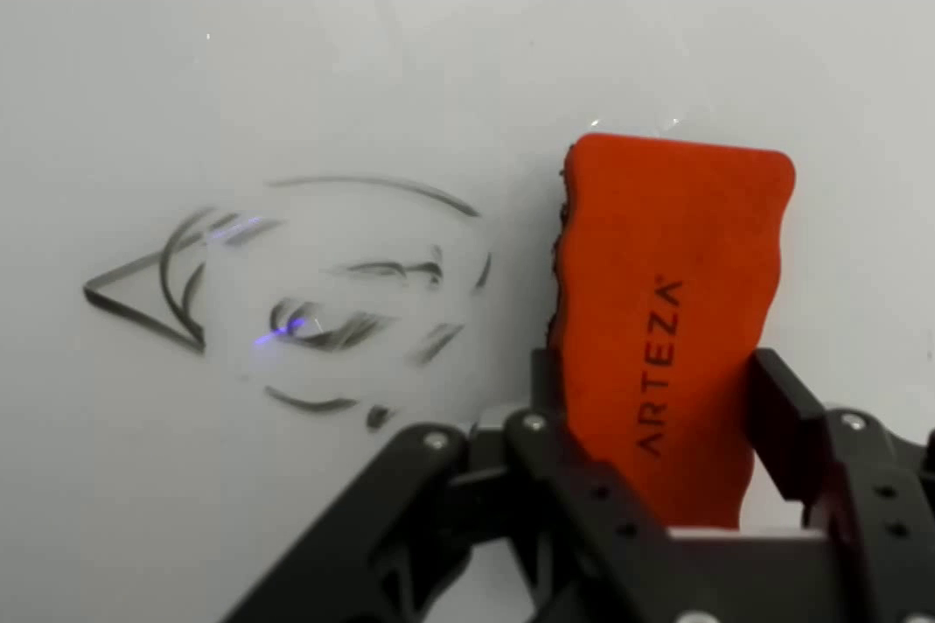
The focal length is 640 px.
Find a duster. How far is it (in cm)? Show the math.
Location: (672, 227)
Opposite edges: (558, 318), (756, 342)
Size in pixels = √((756 − 558)² + (342 − 318)²) = 199 px
True size ≈ 4.8 cm
Distance from the camera = focal length × true size / size in pixels = 640 × 4.8 / 199 = 15.4 cm
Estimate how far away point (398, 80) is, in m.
0.197
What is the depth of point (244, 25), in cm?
19.5
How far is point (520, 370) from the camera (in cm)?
21.1
